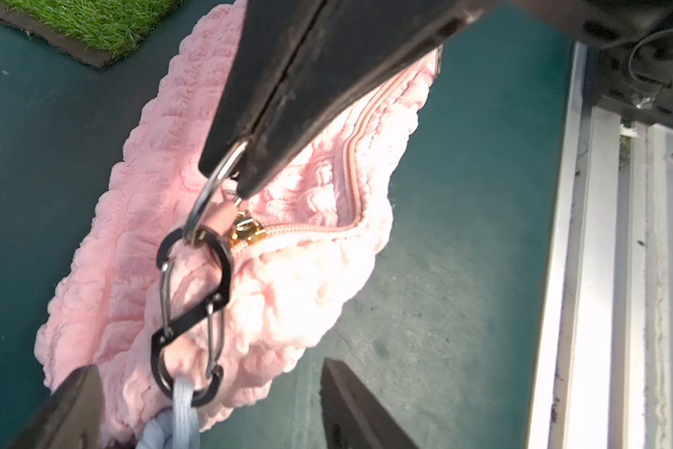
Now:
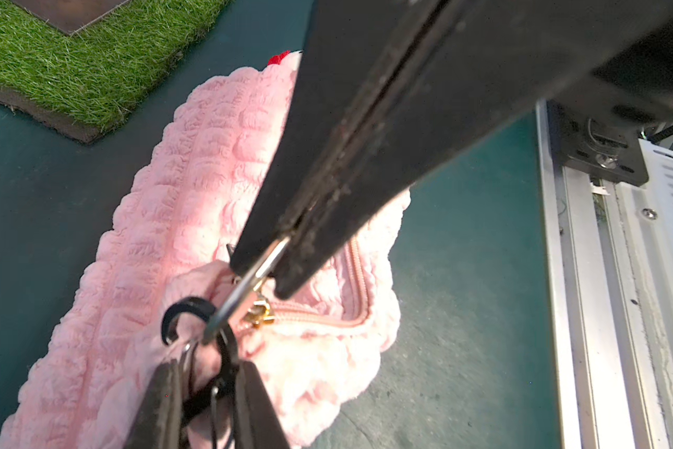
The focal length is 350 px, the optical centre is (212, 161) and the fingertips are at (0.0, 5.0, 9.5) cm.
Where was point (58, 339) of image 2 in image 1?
[79, 260]
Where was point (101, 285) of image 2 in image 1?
[115, 211]
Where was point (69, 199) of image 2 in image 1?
[82, 121]
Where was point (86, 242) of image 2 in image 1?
[100, 171]
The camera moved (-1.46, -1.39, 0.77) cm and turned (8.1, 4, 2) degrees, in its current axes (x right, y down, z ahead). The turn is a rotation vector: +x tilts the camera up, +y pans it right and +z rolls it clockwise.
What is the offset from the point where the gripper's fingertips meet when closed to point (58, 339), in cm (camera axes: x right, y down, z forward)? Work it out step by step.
Match in image 1: (79, 260)
Lens distortion: small, but non-square pixels can throw off triangulation
Estimated depth ≈ 15.3 cm
Right of the camera ≈ -6.7 cm
Down from the camera ≈ 7.2 cm
From the fingertips = (right, down, depth) - fingertips = (-6.7, 7.2, 15.3) - (0.0, 5.0, 9.5) = (-6.7, 2.2, 5.8) cm
If I closed now, would that point be between the fingertips? no
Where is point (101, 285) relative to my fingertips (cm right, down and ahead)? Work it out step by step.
Match in image 1: (115, 211)
Lens distortion: small, but non-square pixels can throw off triangulation
Estimated depth ≈ 16.2 cm
Right of the camera ≈ -5.1 cm
Down from the camera ≈ 5.3 cm
From the fingertips = (right, down, depth) - fingertips = (-5.1, 5.3, 16.2) - (0.0, 5.0, 9.5) = (-5.1, 0.3, 6.7) cm
If I closed now, would that point be between the fingertips? no
